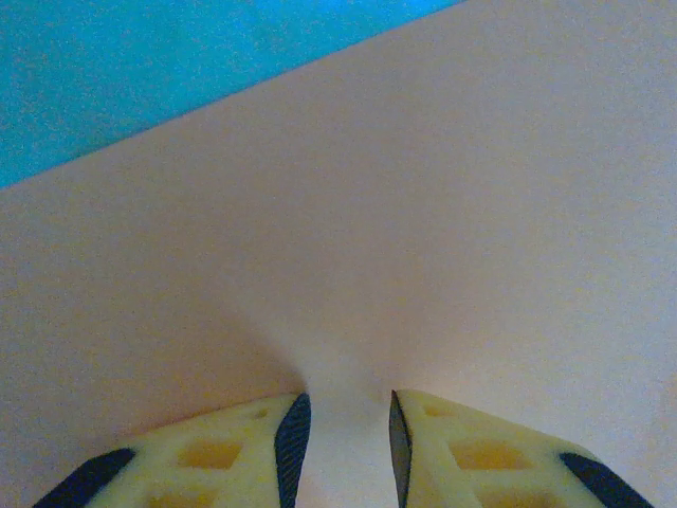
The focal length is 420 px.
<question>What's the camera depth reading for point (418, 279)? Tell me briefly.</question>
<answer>Approximately 9.2 cm.</answer>
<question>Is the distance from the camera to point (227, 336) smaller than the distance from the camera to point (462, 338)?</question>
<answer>Yep</answer>
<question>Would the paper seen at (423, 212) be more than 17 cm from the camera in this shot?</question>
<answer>Nope</answer>
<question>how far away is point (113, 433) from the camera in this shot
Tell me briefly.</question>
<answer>It's roughly 6.9 cm from the lens.</answer>
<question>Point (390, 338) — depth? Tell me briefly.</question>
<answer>About 9.5 cm from the camera.</answer>
